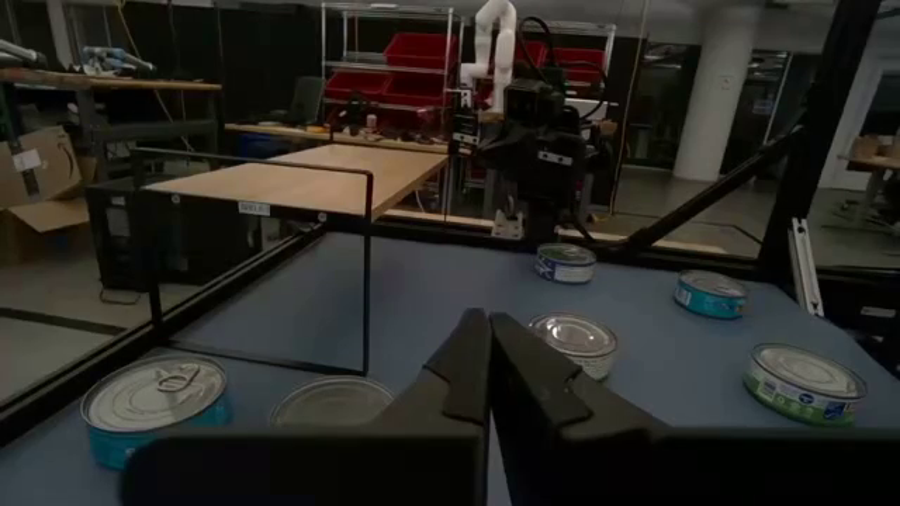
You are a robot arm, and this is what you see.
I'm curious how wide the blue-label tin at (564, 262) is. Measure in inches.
~3.1 in.
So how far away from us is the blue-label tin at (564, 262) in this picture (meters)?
~0.636 m.
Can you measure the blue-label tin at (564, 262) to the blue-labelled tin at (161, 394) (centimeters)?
~49.1 cm.
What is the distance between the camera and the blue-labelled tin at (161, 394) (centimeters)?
~30.9 cm.
